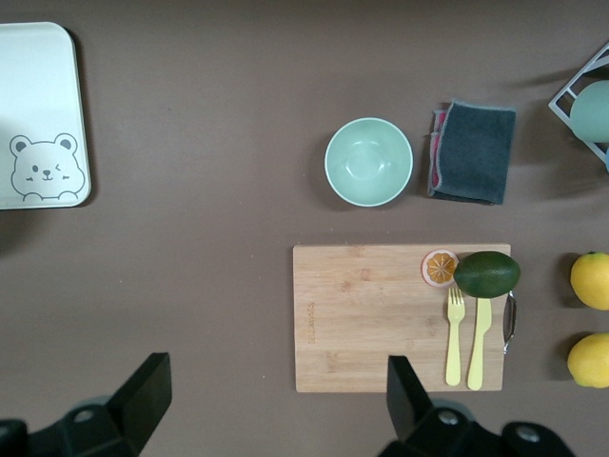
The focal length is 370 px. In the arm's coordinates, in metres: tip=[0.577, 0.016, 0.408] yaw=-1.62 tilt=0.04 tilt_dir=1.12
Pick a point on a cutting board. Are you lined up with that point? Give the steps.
Cutting board: at (366, 308)
Spot straight below the gripper: (306, 241)
Error right in the picture: about 0.092 m
Error up in the picture: about -0.105 m
Picture right, in the arm's axes = (cos(yaw), sin(yaw)) = (cos(-1.62), sin(-1.62)) = (-0.049, -0.999)
Picture up, in the arm's axes = (-sin(yaw), cos(yaw)) = (0.999, -0.049)
Move = error right * picture right + error up * picture up = 0.092 * (-0.049, -0.999) + (-0.105) * (0.999, -0.049) = (-0.109, -0.087) m
New position = tip + move = (0.577, 0.016) + (-0.109, -0.087) = (0.468, -0.071) m
Length of the move = sqrt((-0.109)^2 + (-0.087)^2) = 0.139 m
Lined up (within 0.02 m)? 0.139 >= 0.02, so no
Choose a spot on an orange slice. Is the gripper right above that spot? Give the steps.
Orange slice: at (439, 266)
Spot straight below the gripper: (306, 241)
Error right in the picture: about 0.199 m
Error up in the picture: about -0.035 m
Picture right, in the arm's axes = (cos(yaw), sin(yaw)) = (cos(-1.62), sin(-1.62)) = (-0.049, -0.999)
Picture up, in the arm's axes = (-sin(yaw), cos(yaw)) = (0.999, -0.049)
Move = error right * picture right + error up * picture up = 0.199 * (-0.049, -0.999) + (-0.035) * (0.999, -0.049) = (-0.045, -0.197) m
New position = tip + move = (0.577, 0.016) + (-0.045, -0.197) = (0.532, -0.181) m
Length of the move = sqrt((-0.045)^2 + (-0.197)^2) = 0.202 m
Lined up (within 0.02 m)? 0.202 >= 0.02, so no
